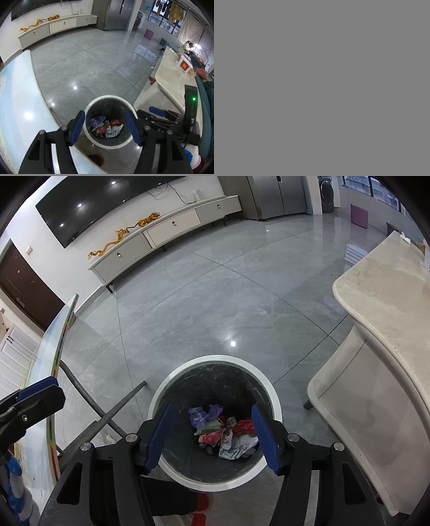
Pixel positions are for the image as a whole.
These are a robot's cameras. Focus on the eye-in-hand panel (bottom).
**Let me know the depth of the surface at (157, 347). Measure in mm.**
772 mm

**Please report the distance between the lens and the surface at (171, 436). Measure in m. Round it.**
0.33 m

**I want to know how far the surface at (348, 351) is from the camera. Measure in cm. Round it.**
18 cm

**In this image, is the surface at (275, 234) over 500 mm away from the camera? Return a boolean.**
True

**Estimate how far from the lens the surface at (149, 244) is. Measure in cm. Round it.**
128 cm

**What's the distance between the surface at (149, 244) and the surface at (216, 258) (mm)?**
842 mm

